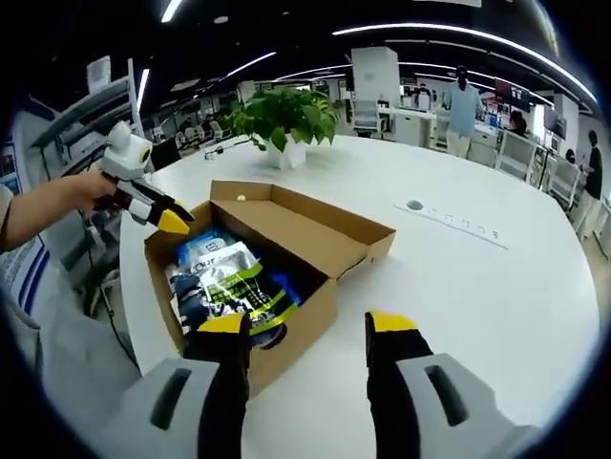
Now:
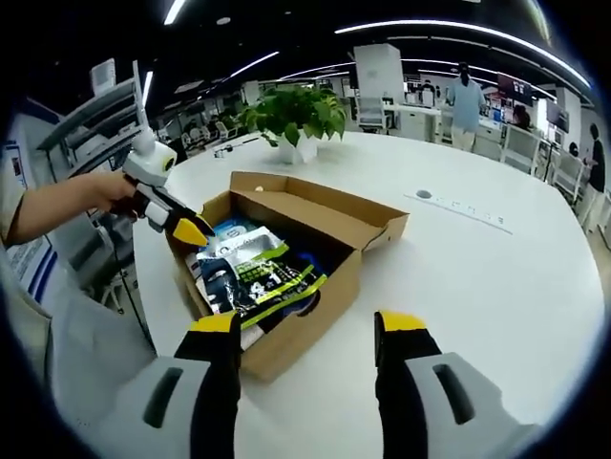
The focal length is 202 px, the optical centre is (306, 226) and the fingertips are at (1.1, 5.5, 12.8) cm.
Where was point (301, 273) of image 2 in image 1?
[272, 298]
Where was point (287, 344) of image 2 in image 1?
[259, 370]
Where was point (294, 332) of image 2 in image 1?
[264, 359]
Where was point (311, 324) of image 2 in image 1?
[280, 353]
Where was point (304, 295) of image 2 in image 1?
[272, 325]
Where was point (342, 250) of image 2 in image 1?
[316, 276]
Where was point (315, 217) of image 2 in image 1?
[294, 234]
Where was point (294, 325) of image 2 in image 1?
[262, 354]
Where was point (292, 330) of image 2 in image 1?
[262, 357]
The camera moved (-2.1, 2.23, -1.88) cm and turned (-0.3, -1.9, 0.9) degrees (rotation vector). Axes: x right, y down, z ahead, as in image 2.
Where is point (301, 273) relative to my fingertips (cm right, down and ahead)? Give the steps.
Same point in image 1: (272, 298)
Lens distortion: too large to triangulate
Depth ≈ 21.7 cm
Right of the camera = (x - centre x) × depth / focal length = (301 - 306) × 21.7 / 202 = -0.5 cm
Down from the camera = (y - centre y) × depth / focal length = (273 - 226) × 21.7 / 202 = 5.0 cm
From the fingertips = (right, down, depth) - fingertips = (-0.5, 5.0, 21.7) - (1.1, 5.5, 12.8) = (-1.6, -0.5, 8.9) cm
Between the fingers? no
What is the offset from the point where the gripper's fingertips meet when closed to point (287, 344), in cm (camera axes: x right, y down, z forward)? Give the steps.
Same point in image 1: (259, 370)
Lens distortion: too large to triangulate
Depth ≈ 16.1 cm
Right of the camera ≈ -1.7 cm
Down from the camera ≈ 10.8 cm
From the fingertips = (right, down, depth) - fingertips = (-1.7, 10.8, 16.1) - (1.1, 5.5, 12.8) = (-2.8, 5.3, 3.3) cm
Between the fingers? no
